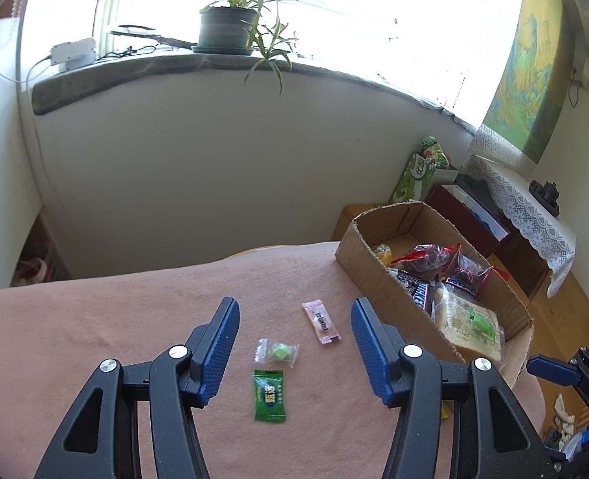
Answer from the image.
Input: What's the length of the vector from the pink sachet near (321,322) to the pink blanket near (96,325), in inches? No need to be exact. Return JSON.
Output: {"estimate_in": 9}
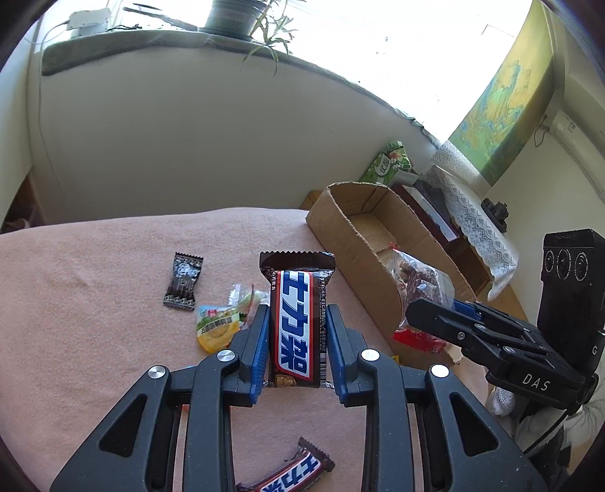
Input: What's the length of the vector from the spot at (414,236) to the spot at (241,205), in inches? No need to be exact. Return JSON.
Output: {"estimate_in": 23}
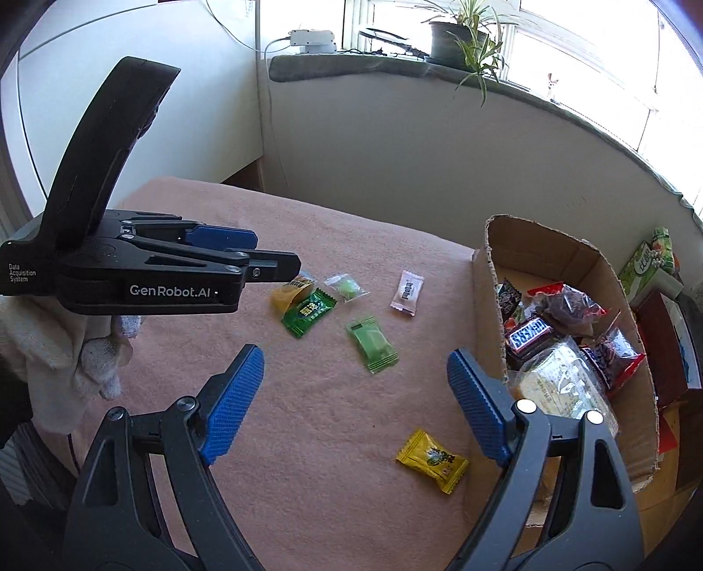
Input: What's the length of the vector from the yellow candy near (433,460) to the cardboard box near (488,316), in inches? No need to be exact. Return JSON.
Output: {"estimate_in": 4}
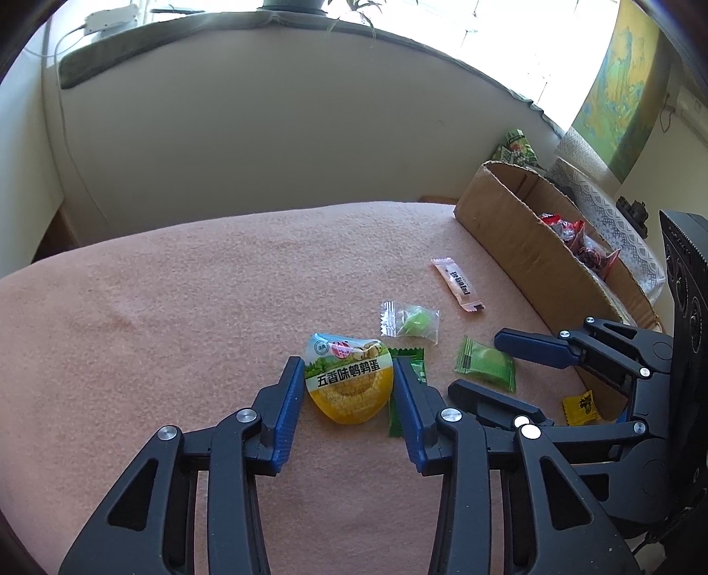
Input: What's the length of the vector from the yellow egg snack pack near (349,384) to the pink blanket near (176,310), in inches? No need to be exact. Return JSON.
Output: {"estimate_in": 4}
